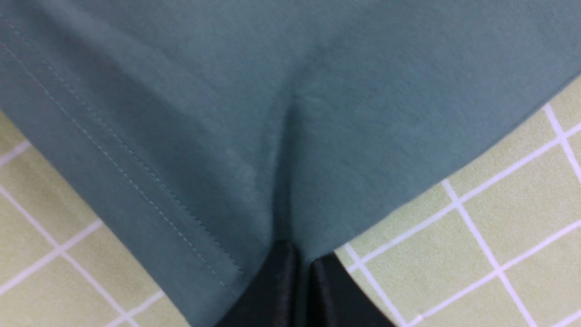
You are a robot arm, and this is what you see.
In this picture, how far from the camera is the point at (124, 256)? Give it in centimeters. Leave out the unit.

16.8

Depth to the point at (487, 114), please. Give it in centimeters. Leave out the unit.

14.4

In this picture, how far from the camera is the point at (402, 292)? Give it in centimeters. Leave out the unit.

17.7

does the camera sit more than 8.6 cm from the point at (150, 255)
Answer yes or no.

yes

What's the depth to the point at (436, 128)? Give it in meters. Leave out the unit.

0.141

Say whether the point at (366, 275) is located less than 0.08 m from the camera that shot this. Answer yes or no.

no

